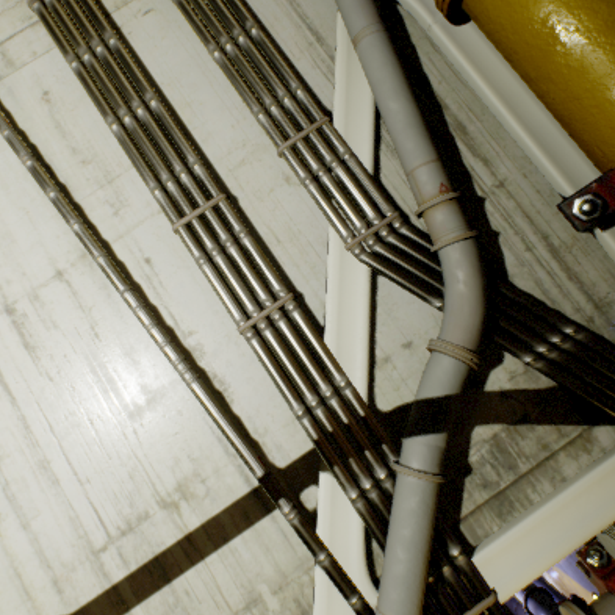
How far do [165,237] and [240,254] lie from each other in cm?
60

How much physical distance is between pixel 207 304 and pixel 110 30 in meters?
2.18

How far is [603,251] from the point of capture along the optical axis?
11.6 ft

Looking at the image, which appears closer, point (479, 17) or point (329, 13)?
point (479, 17)

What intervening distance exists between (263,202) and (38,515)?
2.58m

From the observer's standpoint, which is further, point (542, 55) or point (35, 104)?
point (35, 104)

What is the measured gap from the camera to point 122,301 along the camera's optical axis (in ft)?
11.3

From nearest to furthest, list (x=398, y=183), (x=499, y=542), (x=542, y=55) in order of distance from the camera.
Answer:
(x=542, y=55), (x=499, y=542), (x=398, y=183)

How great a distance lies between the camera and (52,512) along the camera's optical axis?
3.27 meters

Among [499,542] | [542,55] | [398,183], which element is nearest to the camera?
[542,55]

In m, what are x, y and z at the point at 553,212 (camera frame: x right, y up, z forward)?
(1.71, 0.68, 3.57)

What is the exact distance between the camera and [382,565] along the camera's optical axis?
10.7ft

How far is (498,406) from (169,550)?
7.63ft

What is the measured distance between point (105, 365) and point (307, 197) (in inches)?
72.0

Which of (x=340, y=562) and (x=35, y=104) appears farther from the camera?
(x=35, y=104)

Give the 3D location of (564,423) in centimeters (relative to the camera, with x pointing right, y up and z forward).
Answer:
(166, -74, 340)

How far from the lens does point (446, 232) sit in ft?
10.4

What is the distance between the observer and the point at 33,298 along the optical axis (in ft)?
11.3

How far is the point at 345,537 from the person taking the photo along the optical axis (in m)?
3.19

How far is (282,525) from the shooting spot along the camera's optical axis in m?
3.29

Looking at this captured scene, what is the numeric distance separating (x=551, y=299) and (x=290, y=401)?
1.90 metres

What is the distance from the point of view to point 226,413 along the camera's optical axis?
10.7ft

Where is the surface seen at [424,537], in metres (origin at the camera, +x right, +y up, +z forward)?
(0.65, -1.29, 2.94)
